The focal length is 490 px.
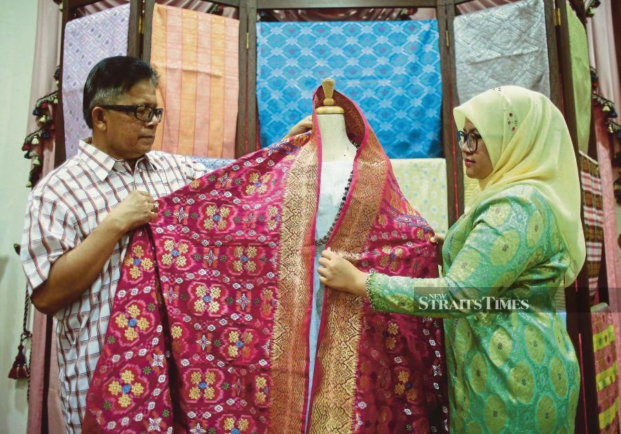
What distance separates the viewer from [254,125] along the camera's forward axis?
2752 mm

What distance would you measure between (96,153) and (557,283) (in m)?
1.39

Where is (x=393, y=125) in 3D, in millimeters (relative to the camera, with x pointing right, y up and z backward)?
(468, 517, -2773)

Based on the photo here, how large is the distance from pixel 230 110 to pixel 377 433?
1945 mm

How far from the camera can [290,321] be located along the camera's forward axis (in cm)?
137

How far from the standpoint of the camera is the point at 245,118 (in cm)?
276

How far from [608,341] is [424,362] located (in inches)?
67.8

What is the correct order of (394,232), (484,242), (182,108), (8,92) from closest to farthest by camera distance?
(484,242) < (394,232) < (182,108) < (8,92)

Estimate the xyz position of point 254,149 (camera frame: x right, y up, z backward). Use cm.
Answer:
(-31, 38, -276)

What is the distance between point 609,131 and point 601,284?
1.00m

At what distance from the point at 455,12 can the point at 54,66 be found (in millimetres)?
2463

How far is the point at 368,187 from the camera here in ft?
4.66

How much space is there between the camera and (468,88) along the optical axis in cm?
272

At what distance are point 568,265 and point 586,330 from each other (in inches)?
51.4

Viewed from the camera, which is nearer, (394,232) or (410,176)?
(394,232)

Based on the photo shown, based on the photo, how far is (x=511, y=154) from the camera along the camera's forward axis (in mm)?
1363

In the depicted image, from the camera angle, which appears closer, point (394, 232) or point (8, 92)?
point (394, 232)

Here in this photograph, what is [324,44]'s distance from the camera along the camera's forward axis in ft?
9.35

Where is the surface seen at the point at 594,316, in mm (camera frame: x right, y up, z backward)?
(1408, -493, -2441)

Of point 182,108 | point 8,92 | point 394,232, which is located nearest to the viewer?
point 394,232

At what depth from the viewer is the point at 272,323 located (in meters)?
1.38

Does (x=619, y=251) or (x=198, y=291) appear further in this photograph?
(x=619, y=251)

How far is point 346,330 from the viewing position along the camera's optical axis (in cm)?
132
